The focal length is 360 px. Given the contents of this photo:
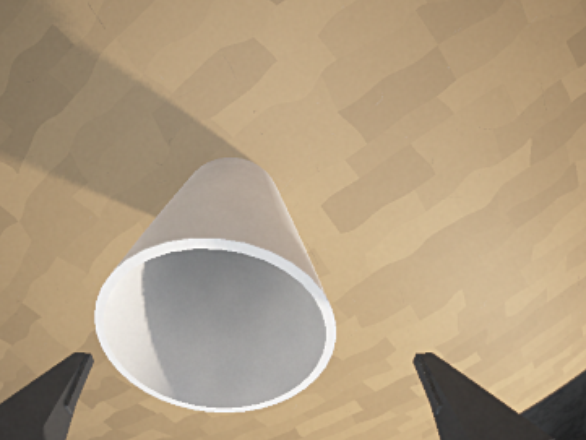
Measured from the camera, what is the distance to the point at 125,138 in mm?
178

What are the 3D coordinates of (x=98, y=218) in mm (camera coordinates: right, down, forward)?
(-116, -3, 196)

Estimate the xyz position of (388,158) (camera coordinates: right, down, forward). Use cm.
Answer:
(5.4, -3.5, 19.8)

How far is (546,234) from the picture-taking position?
0.763 feet

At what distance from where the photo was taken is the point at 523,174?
20.9 centimetres

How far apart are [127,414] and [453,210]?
13.08 inches

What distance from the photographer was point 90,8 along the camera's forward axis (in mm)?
143

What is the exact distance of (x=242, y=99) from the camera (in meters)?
0.176

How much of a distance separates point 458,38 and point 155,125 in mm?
170

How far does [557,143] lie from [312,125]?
0.170m

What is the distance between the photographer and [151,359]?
0.403 feet

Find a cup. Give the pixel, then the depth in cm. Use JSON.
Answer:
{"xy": [216, 299], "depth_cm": 16.9}

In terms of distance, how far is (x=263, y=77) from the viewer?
0.565 feet

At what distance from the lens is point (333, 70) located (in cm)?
17.4

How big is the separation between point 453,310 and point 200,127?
221 millimetres
